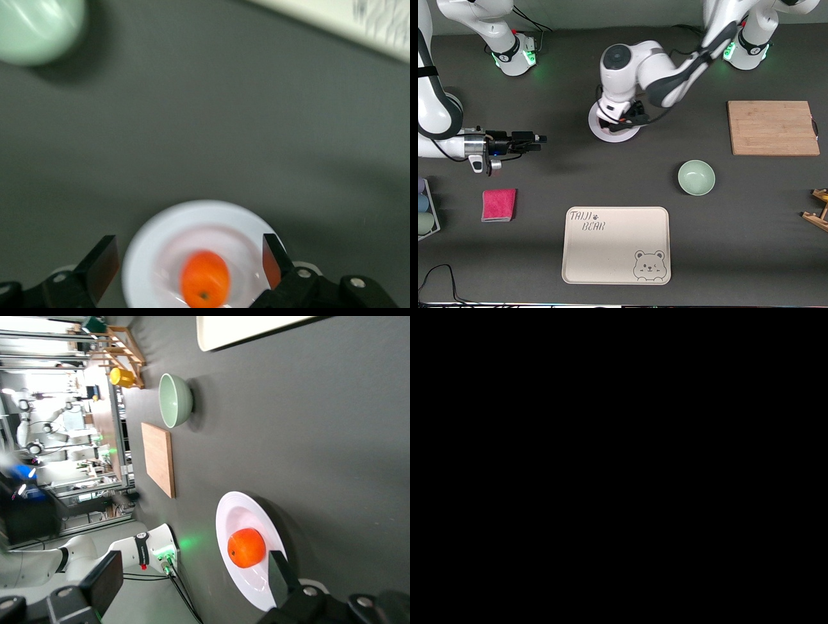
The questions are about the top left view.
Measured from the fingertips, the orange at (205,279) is 7.2 in away.
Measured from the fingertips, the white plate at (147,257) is 8.1 in away.
